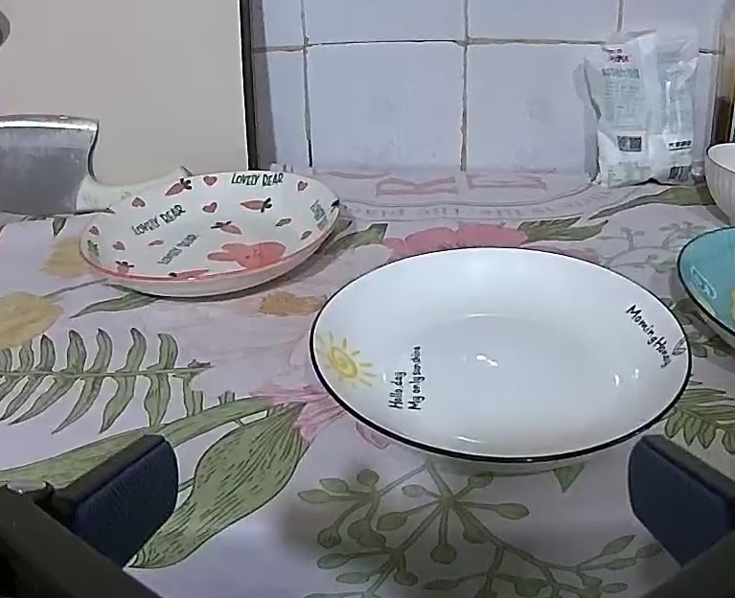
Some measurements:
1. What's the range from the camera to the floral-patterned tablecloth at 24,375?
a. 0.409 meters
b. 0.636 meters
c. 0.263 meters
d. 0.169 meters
a. 0.409 meters
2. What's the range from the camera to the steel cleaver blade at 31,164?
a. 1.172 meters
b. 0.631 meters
b. 0.631 meters
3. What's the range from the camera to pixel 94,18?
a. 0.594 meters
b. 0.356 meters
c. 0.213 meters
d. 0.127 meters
a. 0.594 meters
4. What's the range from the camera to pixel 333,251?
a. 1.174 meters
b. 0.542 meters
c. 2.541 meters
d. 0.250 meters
b. 0.542 meters
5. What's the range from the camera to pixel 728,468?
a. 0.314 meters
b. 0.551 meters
a. 0.314 meters
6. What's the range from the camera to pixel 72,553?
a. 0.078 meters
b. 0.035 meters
a. 0.078 meters
